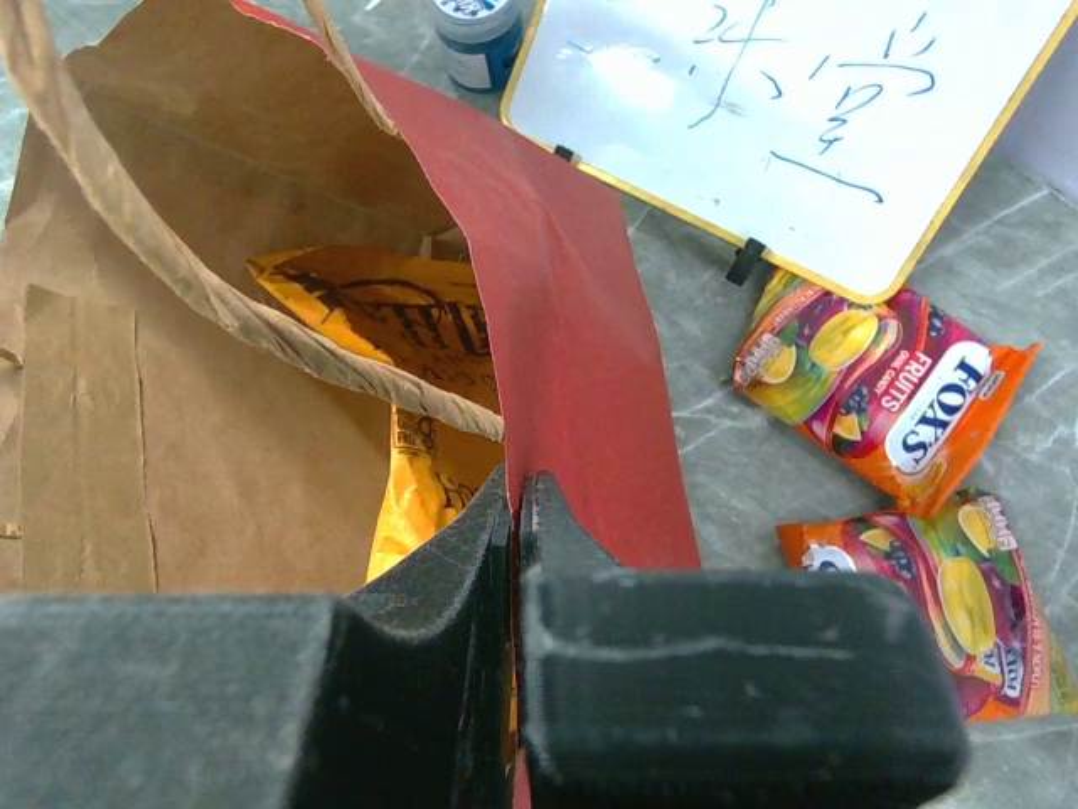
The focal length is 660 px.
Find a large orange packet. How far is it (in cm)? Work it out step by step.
Location: (893, 386)
Edges: (754, 314), (990, 437)
Span in the image = √((990 − 754)² + (437 − 314)²) = 266 px
Real span ≈ 16.0 cm
Distance from the camera = focal length × real span ÷ span in the image = 660 × 16.0 ÷ 266 = 39.7 cm
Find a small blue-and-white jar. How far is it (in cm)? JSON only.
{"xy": [480, 32], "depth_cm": 46.2}
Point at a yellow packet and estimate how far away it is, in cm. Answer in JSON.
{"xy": [334, 290], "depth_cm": 32.6}
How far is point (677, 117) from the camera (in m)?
0.44
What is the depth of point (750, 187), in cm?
43.5
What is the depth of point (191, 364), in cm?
29.1
